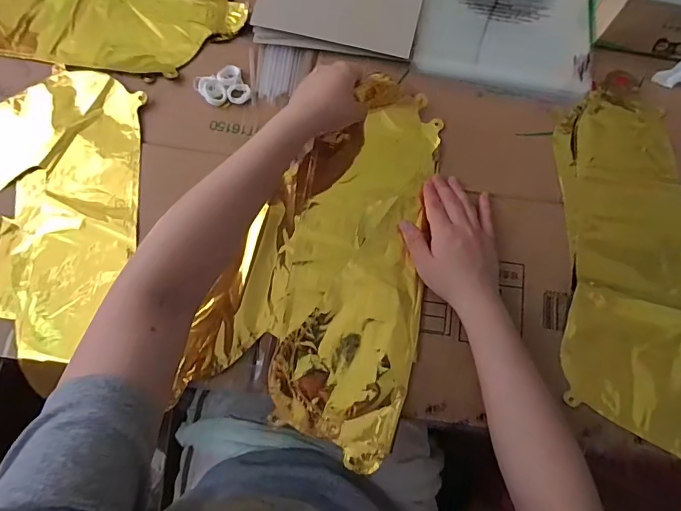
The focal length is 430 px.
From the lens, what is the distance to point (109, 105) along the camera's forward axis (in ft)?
1.61

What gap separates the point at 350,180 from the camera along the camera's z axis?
48.7 centimetres

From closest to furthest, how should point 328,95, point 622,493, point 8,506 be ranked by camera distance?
point 8,506 < point 328,95 < point 622,493

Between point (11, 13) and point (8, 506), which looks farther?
point (11, 13)

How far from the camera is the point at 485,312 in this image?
41.5 centimetres

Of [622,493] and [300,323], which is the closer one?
[300,323]

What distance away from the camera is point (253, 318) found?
0.45 m

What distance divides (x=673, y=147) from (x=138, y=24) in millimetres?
658

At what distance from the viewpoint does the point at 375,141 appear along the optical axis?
1.624ft

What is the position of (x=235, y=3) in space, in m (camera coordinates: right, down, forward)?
(-0.130, -0.311, 0.530)

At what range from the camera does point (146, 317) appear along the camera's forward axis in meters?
0.31

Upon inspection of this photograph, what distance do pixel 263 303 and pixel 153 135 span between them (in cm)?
23.3

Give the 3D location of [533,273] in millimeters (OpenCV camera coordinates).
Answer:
(208, 20, 462)

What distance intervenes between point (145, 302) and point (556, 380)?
1.296 ft

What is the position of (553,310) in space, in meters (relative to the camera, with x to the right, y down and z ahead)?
(0.225, 0.058, 0.453)

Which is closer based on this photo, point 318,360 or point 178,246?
point 178,246

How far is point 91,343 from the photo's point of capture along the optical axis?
304 mm

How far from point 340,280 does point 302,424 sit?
0.15 metres

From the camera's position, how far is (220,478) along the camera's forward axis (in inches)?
19.40

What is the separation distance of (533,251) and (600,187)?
0.11m

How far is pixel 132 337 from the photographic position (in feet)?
1.01

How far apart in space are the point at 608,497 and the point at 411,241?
73.6 cm

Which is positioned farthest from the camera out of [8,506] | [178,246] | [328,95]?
[328,95]
